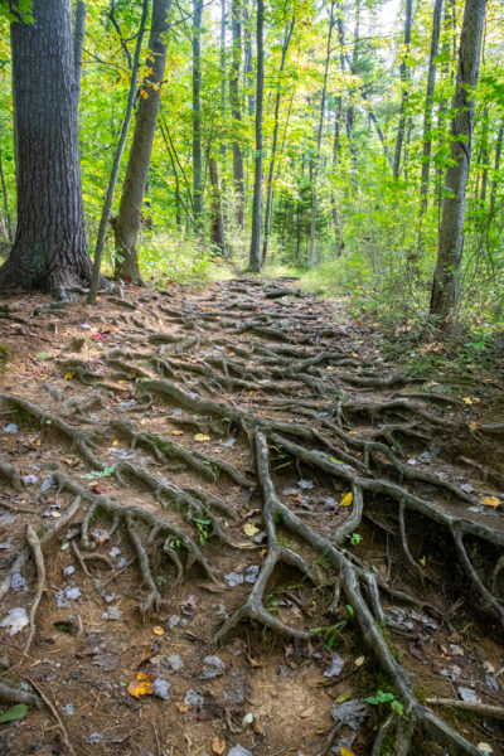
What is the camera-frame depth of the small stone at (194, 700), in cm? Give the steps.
Edges: (194, 689), (194, 709)
Physical span across the view ≈ 11.0 cm
Span in the image = 709 - 689 = 20 px
Focal length ≈ 430 px
Depth = focal length × physical span / span in the image = 430 × 11.0 / 20 = 236.5 cm
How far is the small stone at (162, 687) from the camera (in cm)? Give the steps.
Edges: (161, 678), (161, 699)
Physical span across the view ≈ 11.8 cm
Span in the image = 699 - 678 = 21 px
Depth = focal length × physical span / span in the image = 430 × 11.8 / 21 = 241.6 cm
